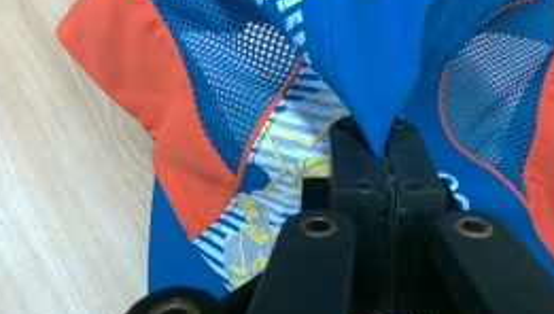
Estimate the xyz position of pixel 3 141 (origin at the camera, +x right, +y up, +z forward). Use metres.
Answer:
(-0.154, 0.010, 0.280)

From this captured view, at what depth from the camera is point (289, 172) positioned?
0.414 feet

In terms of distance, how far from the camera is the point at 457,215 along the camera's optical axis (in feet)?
0.24

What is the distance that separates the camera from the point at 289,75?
0.13 m

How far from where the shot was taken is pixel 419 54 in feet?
0.34

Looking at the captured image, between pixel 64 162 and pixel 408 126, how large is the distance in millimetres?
220

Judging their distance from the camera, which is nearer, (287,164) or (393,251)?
(393,251)

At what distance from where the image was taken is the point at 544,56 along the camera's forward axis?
13.1 centimetres

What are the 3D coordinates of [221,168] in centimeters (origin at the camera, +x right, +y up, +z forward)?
(-1.5, -0.3, 13.5)

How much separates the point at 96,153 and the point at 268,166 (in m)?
0.17

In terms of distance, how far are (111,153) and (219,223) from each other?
153 mm

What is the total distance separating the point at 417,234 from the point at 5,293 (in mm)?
252

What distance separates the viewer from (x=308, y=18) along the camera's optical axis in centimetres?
10.0

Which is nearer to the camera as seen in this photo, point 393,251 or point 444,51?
point 393,251

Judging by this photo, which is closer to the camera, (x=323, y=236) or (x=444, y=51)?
(x=323, y=236)

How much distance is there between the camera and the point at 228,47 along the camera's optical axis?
13.2 cm

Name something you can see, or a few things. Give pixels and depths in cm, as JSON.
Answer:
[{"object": "cap", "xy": [349, 5], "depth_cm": 10.1}]

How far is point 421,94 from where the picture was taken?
0.13m
